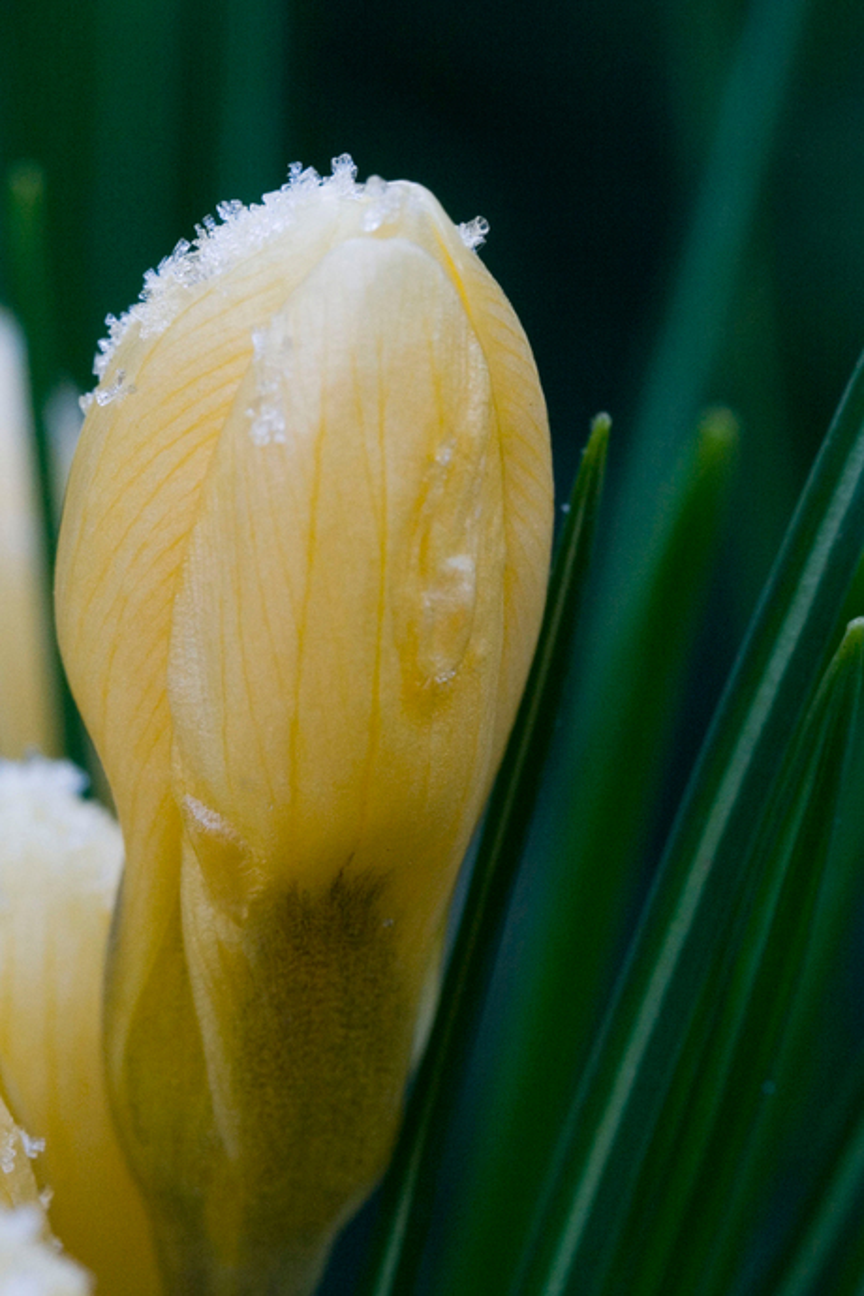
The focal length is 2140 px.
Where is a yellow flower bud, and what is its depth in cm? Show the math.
Position in the image: (293, 686)
Endpoints: (237, 1287), (340, 160)
Size in the image = √((340 − 237)² + (1287 − 160)²) = 1132 px
Physical size ≈ 3.4 cm
Depth = focal length × physical size ÷ size in the image = 2140 × 3.4 ÷ 1132 = 6.4 cm
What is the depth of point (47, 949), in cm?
7.7
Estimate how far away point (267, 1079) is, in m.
0.07
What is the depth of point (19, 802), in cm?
7.9
